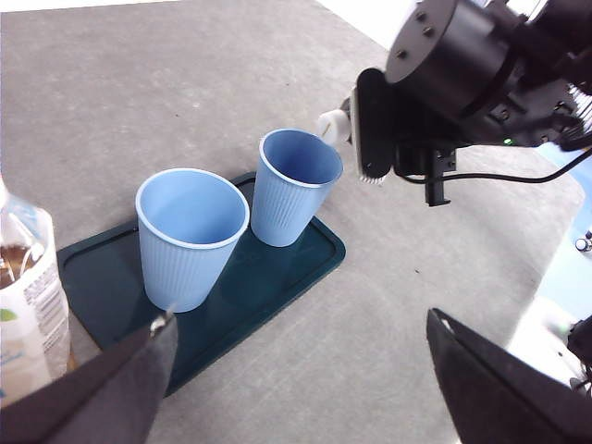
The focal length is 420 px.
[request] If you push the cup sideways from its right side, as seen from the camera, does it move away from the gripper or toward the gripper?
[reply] Away from the gripper
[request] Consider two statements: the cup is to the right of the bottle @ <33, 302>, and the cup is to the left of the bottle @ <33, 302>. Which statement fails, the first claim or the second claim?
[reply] The second claim
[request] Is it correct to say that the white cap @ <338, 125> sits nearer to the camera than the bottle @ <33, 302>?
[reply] No
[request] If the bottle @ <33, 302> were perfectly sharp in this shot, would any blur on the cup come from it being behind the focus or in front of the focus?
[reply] Behind the focus
